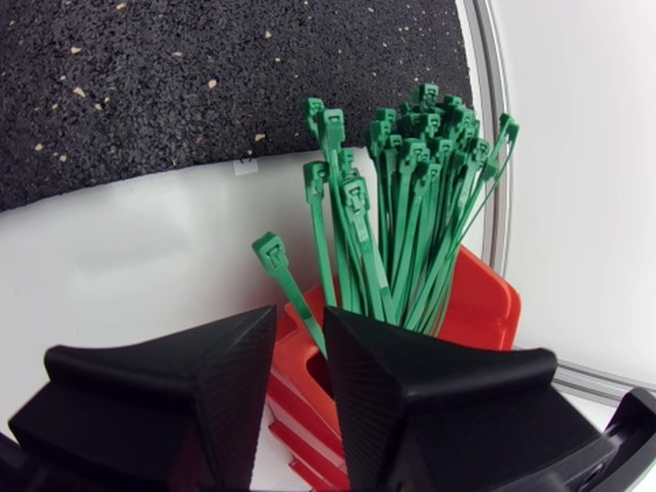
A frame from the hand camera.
[request] In terms of distance to the camera, which is greater: pixel (554, 249) or pixel (465, 157)?
[reply] pixel (554, 249)
[request] What is the depth value of pixel (462, 22)? Roughly is fine.
[reply] 332 millimetres
[request] Measure how far pixel (462, 22) and pixel (554, 249) are from each other. Roughly is fine.
[reply] 377 millimetres
